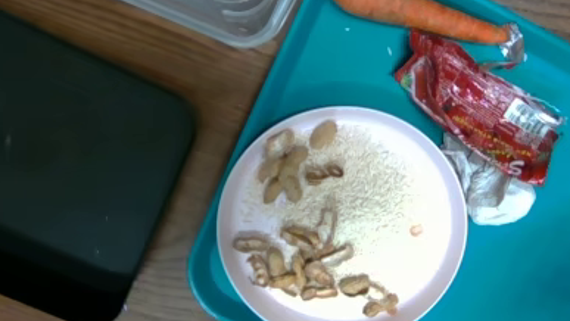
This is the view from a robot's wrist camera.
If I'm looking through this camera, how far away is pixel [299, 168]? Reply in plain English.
35.8 centimeters or so.
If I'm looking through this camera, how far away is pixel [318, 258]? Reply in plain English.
36.6 centimeters or so.
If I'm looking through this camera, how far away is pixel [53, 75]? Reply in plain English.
36.7 centimeters or so.
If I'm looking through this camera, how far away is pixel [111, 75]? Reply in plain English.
36.4 centimeters or so.
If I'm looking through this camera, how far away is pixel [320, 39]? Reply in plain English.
34.8 centimeters or so.
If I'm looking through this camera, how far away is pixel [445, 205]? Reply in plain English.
35.2 centimeters or so.
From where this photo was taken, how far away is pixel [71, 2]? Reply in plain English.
It's 36.0 centimeters away.
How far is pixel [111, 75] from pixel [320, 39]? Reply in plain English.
Approximately 15.4 centimeters.
